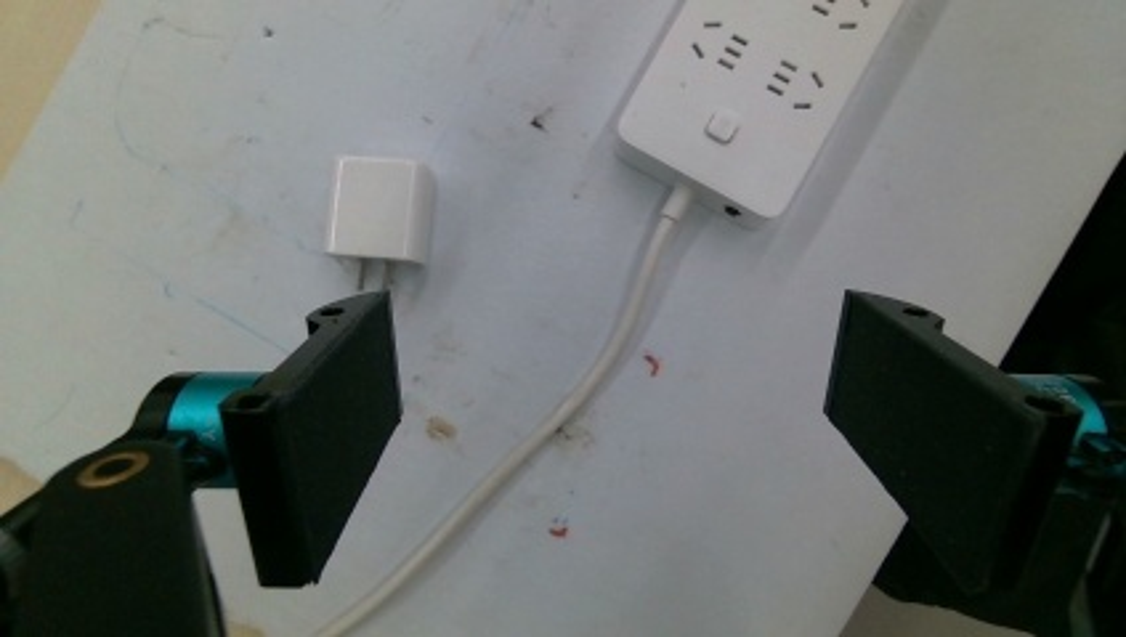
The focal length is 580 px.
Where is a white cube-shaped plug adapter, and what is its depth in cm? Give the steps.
Location: (381, 218)
Edge pixels: (376, 259), (386, 159)
Apparent size = √((386 − 376)² + (259 − 159)²) = 100 px
True size ≈ 4.9 cm
Distance from the camera = focal length × true size / apparent size = 580 × 4.9 / 100 = 28.4 cm
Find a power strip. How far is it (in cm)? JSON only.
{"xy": [760, 59], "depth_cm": 26.2}
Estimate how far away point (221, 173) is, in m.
0.307
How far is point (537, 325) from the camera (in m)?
0.294
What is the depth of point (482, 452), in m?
0.293
